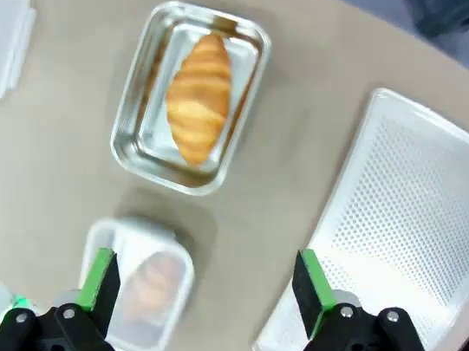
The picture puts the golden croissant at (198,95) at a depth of 31.1 centimeters.
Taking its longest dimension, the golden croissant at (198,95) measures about 14.1 centimeters.
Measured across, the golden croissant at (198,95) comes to 6.5 centimeters.
